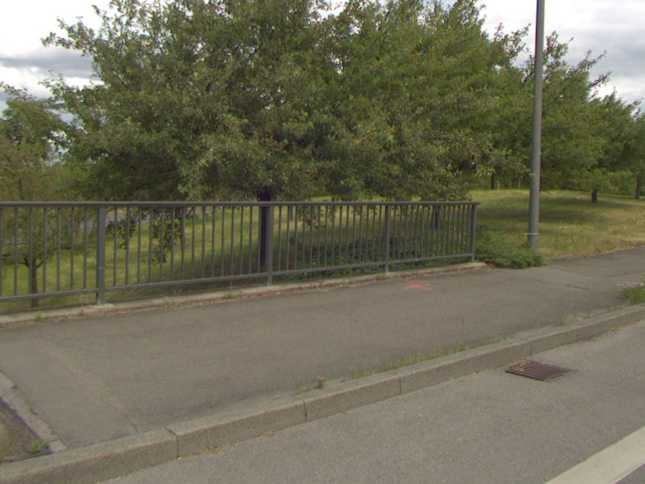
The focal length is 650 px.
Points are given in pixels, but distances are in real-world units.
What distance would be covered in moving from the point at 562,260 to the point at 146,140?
309 inches

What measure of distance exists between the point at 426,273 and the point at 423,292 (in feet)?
4.54

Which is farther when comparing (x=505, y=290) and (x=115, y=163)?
(x=115, y=163)

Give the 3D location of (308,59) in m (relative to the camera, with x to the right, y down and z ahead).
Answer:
(-0.27, -3.45, 12.51)

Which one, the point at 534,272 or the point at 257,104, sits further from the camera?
the point at 257,104

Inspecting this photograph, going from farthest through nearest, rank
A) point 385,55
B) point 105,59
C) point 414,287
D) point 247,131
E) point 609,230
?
point 609,230, point 105,59, point 247,131, point 385,55, point 414,287

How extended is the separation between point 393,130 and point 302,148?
1.63m

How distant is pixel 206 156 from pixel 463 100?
533 cm

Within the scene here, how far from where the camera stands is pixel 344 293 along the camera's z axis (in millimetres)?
8064

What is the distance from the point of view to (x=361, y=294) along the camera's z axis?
26.0 ft

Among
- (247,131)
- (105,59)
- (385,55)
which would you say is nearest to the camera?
(385,55)

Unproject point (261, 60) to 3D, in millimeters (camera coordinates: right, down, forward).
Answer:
(-1060, -3039, 11088)

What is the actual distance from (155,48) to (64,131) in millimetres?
2277

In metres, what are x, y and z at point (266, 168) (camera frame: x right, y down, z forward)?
(-0.94, -1.18, 10.76)

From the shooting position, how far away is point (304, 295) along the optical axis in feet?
25.4

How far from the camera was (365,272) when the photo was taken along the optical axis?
1068cm

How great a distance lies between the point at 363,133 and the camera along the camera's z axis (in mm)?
10301

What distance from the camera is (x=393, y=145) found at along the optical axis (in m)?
10.3

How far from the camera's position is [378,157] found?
10.2 metres

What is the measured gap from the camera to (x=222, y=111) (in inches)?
388

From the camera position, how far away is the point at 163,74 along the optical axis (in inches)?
460

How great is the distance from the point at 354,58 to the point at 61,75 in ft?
16.7

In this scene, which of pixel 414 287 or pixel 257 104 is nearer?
pixel 414 287
